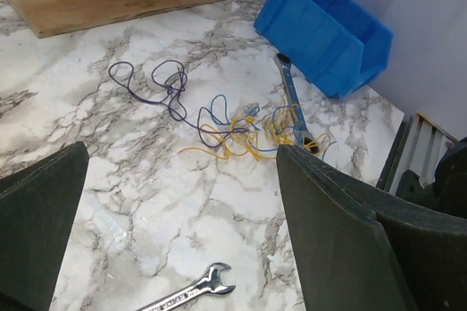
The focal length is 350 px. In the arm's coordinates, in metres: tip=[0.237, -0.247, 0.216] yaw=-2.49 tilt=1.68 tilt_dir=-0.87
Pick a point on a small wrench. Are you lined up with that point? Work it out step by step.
Small wrench: pixel (209, 284)
Going straight down, the gripper lands at: (101, 303)
Error right in the picture ≈ 0.093 m
Error up in the picture ≈ 0.027 m
Picture right, in the arm's axes = (cos(yaw), sin(yaw)) = (cos(-2.49), sin(-2.49)) = (-0.795, -0.606)
Picture up, in the arm's axes = (-sin(yaw), cos(yaw)) = (0.606, -0.795)
Move = error right · picture right + error up · picture up = 0.093 · (-0.795, -0.606) + 0.027 · (0.606, -0.795) = (-0.058, -0.078) m
Target = tip + move = (0.237, -0.247) + (-0.058, -0.078) = (0.179, -0.325) m
Distance to move = √((-0.058)² + (-0.078)²) = 0.097 m
Lined up (within 0.02 m)? 0.097 ≥ 0.02, so no
